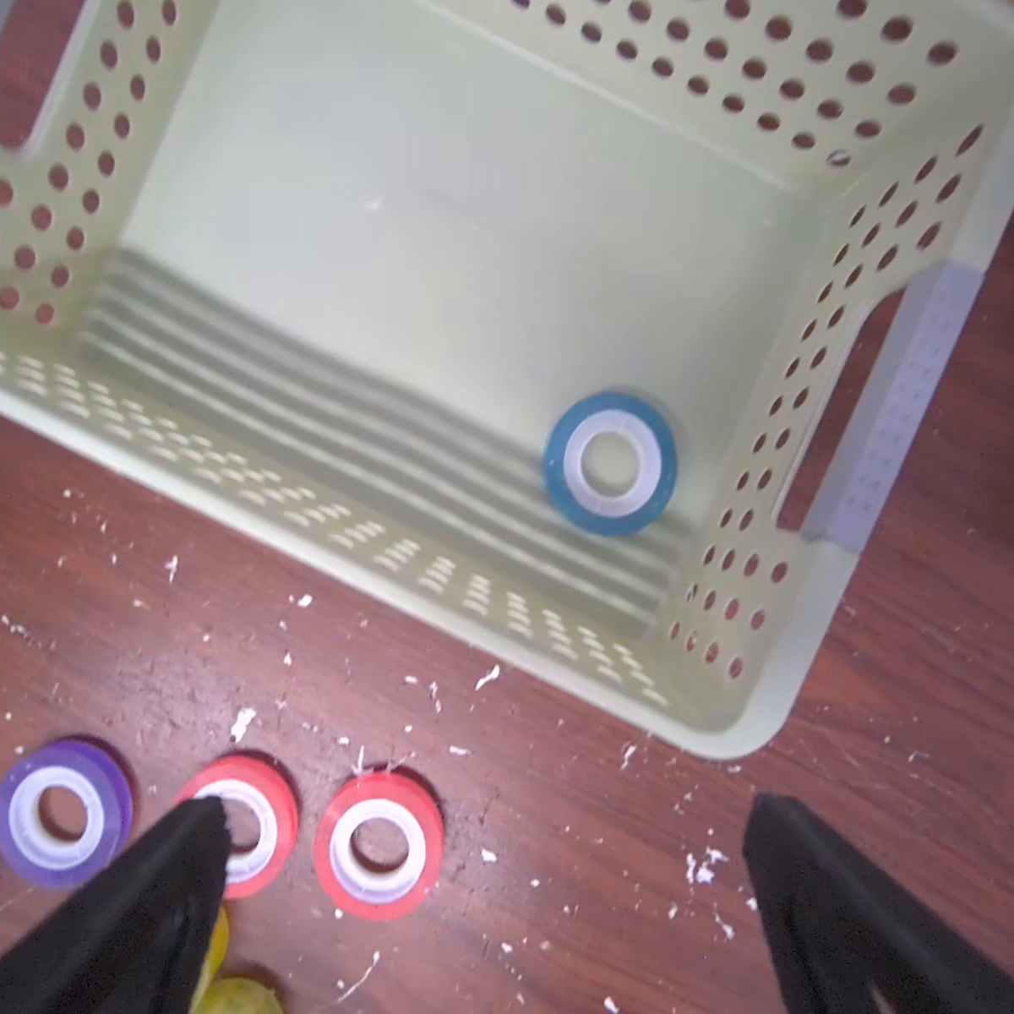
Check whether the blue tape roll located at 617,413 measures more than 29 mm from side to side. True or false?

True.

